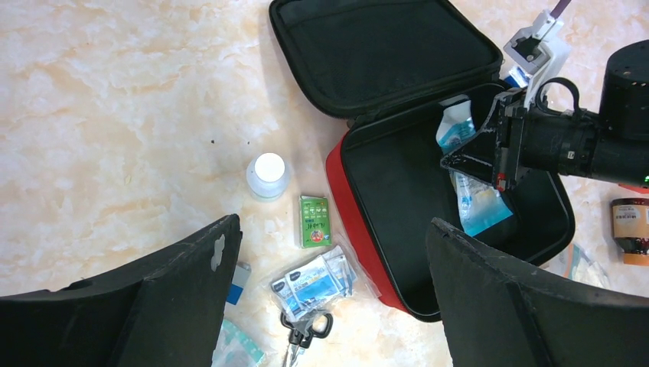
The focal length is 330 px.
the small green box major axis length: 59mm
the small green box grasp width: 34mm
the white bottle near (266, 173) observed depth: 316mm
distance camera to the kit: 395mm
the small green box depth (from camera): 402mm
